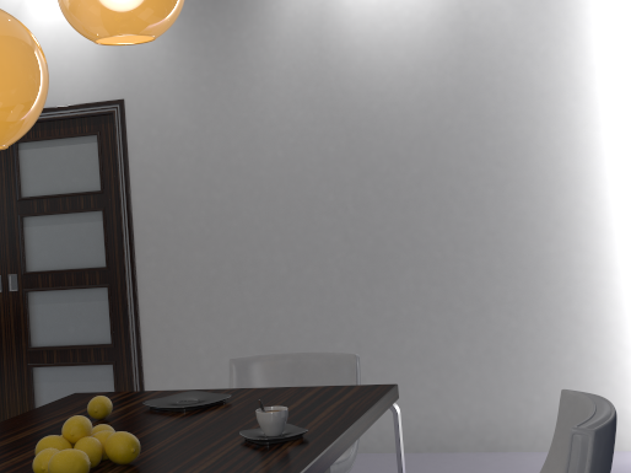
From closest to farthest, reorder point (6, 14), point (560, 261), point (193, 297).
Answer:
point (6, 14) → point (560, 261) → point (193, 297)

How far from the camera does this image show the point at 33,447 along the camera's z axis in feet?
9.48

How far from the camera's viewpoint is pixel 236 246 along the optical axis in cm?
616

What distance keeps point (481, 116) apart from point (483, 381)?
1392 millimetres

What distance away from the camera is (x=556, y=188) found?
5.67 meters

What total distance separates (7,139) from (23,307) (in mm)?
4571

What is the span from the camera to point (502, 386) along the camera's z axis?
5.80 m

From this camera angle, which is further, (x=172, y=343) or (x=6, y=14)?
(x=172, y=343)

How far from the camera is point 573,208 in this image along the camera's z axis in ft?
18.5

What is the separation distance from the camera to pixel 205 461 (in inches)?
102

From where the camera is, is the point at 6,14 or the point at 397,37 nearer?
the point at 6,14

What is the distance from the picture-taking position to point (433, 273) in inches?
231

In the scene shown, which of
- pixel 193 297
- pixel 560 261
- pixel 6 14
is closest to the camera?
pixel 6 14

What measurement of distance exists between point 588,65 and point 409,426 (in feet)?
6.96

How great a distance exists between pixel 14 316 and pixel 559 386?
3197mm

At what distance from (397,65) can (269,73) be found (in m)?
0.73

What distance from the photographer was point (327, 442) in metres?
2.69

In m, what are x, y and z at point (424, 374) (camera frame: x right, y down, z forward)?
(0.58, 0.73, 5.91)

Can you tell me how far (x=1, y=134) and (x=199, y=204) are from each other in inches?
160

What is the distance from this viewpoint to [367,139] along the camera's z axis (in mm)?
5923

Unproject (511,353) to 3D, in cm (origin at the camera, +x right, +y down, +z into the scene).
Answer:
(102, 60, 578)

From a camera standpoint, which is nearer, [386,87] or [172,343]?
[386,87]

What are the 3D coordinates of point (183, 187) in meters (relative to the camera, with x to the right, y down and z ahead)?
(-0.76, -0.28, 6.22)
